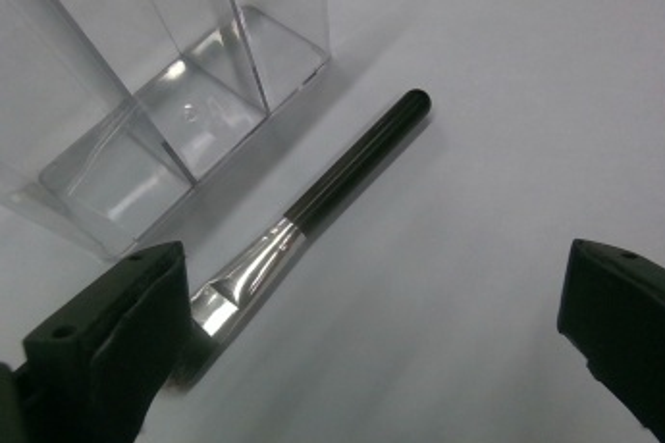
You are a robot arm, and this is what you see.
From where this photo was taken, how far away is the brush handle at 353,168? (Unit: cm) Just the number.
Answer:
15.2
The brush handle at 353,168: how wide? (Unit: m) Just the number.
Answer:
0.011
